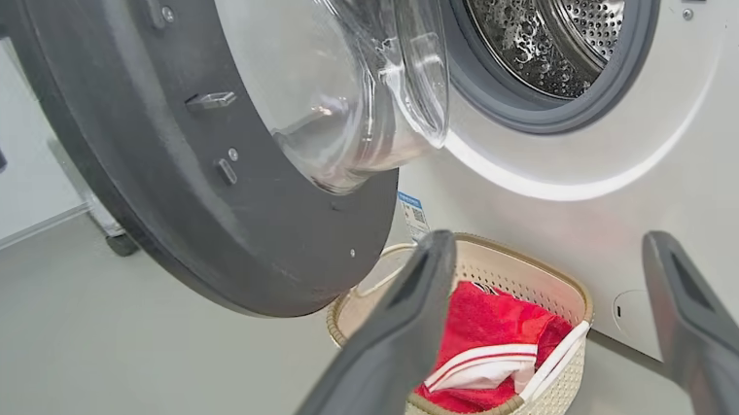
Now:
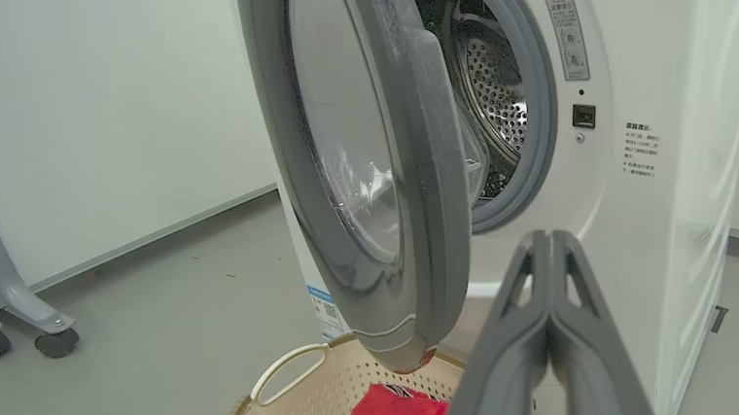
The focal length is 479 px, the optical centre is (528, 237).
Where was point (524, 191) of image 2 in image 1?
[618, 82]
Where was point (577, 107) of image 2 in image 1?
out of view
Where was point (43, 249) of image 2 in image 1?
hidden
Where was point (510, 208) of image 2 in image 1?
[599, 105]
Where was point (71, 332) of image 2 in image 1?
hidden
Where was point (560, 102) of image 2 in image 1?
out of view
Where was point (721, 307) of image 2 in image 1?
out of view
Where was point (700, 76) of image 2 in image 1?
out of view
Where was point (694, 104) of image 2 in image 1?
out of view
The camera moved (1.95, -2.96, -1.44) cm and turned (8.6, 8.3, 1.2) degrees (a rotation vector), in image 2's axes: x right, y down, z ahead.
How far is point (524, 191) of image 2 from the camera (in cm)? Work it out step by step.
Match in image 1: (618, 82)
Lens distortion: small
Corrected for the turn = (618, 82) rotated by (-8.6, -8.3, -1.2) degrees = (543, 159)
Shift in y = 159 - 191 = -32 px
Pixels from centre = 159 - 237 = -78 px
Depth = (focal length · move down - pixels from centre · move ahead) / shift = (479 · (-2.96) - (-78) · (-1.44)) / (-32) = (-1417.84 - 112.32) / (-32) = -1530.16 / (-32) = 47.8 cm
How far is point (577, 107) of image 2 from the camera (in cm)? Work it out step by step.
Match in image 1: out of view, so can't triangulate
Depth by eye ≈ 41.5 cm
